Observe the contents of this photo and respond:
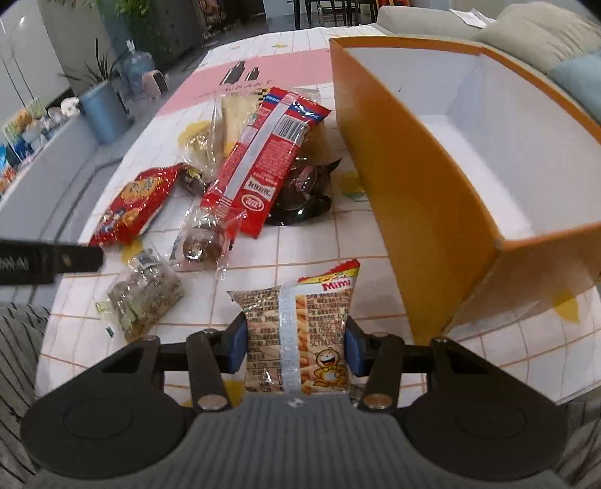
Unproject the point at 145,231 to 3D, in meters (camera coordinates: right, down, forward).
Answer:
(-0.156, -0.024, 0.263)

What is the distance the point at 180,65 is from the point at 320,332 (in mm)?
3333

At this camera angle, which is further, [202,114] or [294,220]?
[202,114]

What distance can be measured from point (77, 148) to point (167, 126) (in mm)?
1499

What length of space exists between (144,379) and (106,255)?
25.7 centimetres

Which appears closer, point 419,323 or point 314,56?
point 419,323

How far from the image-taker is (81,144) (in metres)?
1.296

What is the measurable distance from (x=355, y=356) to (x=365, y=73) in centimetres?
17.4

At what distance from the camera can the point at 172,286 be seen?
0.677 ft

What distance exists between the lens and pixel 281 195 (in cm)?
23.1

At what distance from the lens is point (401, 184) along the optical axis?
0.150 meters

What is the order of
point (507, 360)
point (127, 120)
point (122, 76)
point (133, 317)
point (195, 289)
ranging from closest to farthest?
point (507, 360) < point (133, 317) < point (195, 289) < point (127, 120) < point (122, 76)

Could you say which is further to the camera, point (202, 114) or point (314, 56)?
point (314, 56)

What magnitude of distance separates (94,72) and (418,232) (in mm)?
2428

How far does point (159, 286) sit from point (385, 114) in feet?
0.658

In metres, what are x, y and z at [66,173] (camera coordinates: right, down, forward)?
(-1.364, -0.482, 1.204)

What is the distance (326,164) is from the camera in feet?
0.781

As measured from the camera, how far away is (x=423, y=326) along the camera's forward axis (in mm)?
148

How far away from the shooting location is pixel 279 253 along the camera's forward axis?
22.3 cm

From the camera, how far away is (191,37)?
261.6 cm

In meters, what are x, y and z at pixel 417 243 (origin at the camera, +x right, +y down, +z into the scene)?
(0.066, -0.006, 0.143)

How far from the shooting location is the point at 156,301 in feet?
0.641

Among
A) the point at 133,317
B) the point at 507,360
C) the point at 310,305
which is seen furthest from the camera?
the point at 133,317
